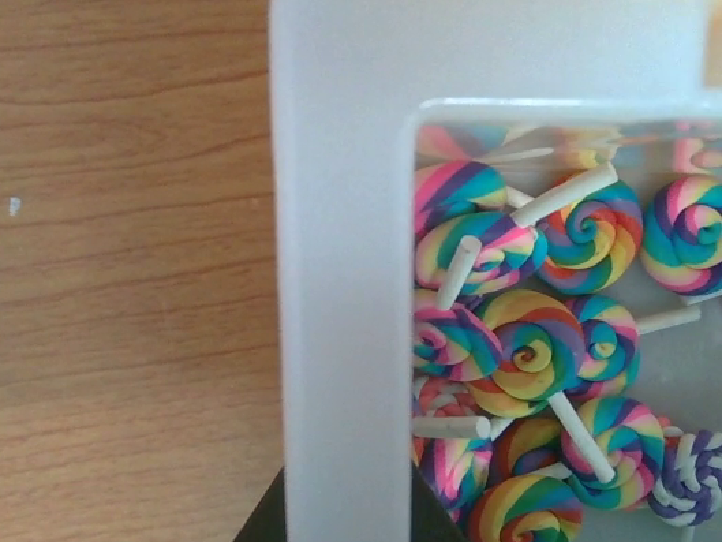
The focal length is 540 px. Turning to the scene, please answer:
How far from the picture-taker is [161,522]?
4.95 inches

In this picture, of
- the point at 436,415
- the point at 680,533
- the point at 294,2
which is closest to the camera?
the point at 294,2

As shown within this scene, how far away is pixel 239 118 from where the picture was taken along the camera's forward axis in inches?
4.53

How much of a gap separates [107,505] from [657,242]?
0.467 feet

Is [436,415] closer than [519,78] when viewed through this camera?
No

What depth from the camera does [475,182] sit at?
0.11 metres

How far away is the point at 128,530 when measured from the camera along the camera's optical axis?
4.93 inches

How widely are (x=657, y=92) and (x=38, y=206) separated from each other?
0.379 ft

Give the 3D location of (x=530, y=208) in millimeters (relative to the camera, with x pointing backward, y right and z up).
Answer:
(-112, 35, 13)

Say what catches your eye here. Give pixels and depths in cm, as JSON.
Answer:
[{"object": "white bin", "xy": [341, 294], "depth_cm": 5.9}]

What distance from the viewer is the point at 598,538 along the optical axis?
5.39 inches

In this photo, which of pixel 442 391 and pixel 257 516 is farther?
pixel 442 391

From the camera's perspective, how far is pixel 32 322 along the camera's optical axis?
0.12 meters

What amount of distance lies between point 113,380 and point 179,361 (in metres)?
0.02

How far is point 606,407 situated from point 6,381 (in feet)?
0.45

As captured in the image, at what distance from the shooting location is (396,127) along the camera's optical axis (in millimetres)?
58

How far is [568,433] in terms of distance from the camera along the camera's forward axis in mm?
120

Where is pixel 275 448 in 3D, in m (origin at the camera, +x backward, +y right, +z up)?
(-0.126, -0.021, -0.043)
